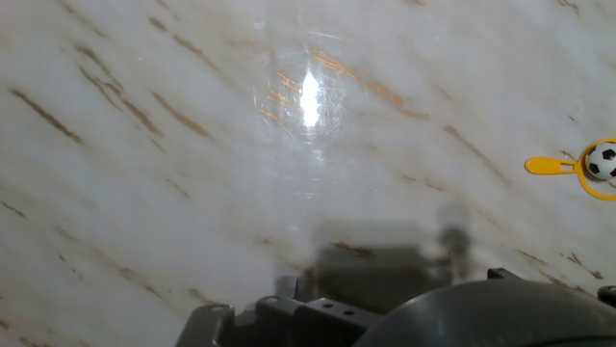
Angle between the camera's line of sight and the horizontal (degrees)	89
